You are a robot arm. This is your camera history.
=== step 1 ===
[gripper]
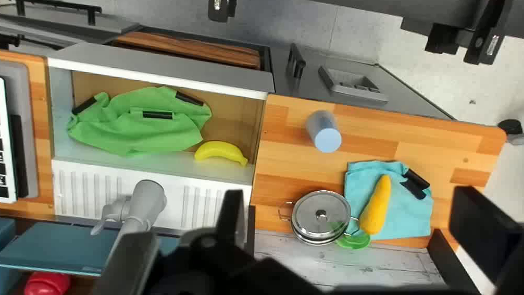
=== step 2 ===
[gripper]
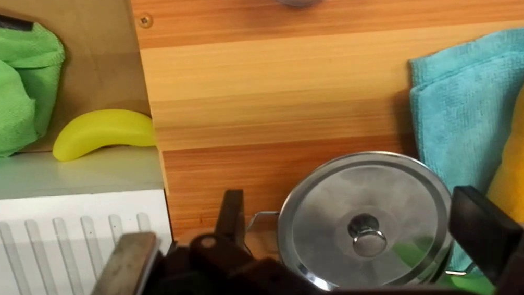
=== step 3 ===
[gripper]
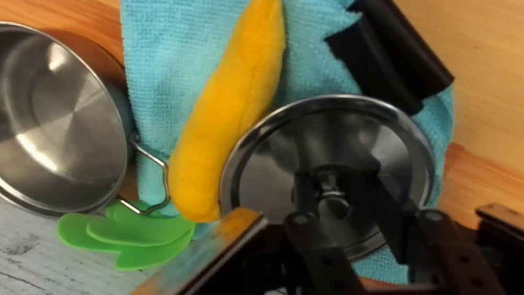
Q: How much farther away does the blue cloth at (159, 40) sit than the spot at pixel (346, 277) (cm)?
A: 8.8 centimetres
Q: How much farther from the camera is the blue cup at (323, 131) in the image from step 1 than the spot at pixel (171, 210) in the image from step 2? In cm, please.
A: 29.6 centimetres
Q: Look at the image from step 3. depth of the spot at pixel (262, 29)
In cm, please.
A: 14.4 centimetres
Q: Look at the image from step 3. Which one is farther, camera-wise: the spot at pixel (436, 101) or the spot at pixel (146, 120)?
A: the spot at pixel (146, 120)
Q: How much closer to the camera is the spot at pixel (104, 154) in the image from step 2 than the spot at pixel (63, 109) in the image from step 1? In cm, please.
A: 34.9 centimetres
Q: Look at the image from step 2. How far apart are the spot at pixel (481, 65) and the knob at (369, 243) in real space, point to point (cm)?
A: 11.8 centimetres
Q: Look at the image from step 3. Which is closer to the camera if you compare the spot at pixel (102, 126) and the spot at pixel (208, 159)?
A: the spot at pixel (208, 159)
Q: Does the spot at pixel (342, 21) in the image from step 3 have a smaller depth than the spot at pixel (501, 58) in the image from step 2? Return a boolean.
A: true
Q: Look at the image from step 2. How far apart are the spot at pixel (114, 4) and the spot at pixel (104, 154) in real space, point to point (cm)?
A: 11.7 centimetres
